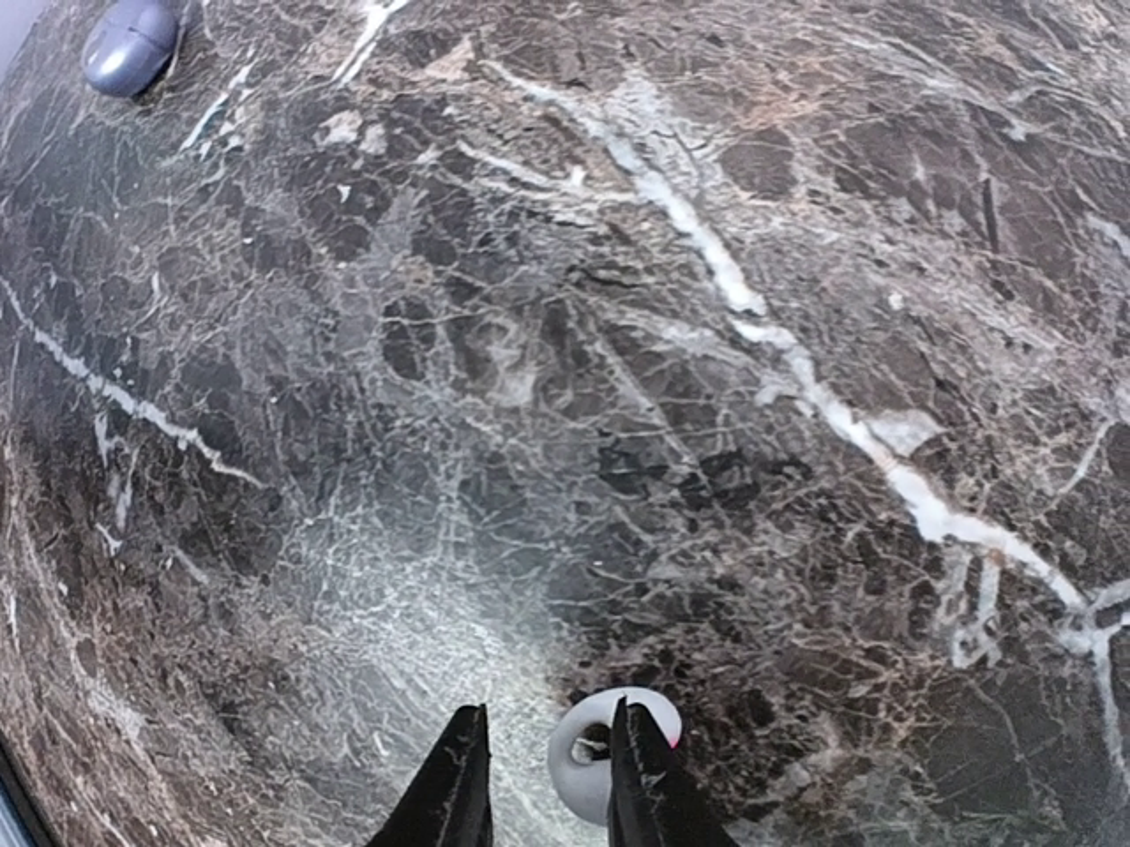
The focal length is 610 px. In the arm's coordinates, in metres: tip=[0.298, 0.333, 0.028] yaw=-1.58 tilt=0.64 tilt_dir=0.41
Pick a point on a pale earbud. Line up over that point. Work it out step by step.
Pale earbud: at (583, 784)
Where the gripper would land: (575, 703)
Error right in the image: about 0.002 m
Error up in the image: about -0.016 m
Image right, in the arm's axes = (cos(yaw), sin(yaw)) = (cos(-1.58), sin(-1.58)) = (-0.009, -1.000)
Image up, in the arm's axes = (-sin(yaw), cos(yaw)) = (1.000, -0.009)
Move = error right * image right + error up * image up = 0.002 * (-0.009, -1.000) + (-0.016) * (1.000, -0.009) = (-0.016, -0.002) m
New position = tip + move = (0.298, 0.333) + (-0.016, -0.002) = (0.282, 0.331) m
Length of the move = sqrt((-0.016)^2 + (-0.002)^2) = 0.016 m
Already lined up (within 0.02 m)? 0.016 < 0.02, so yes
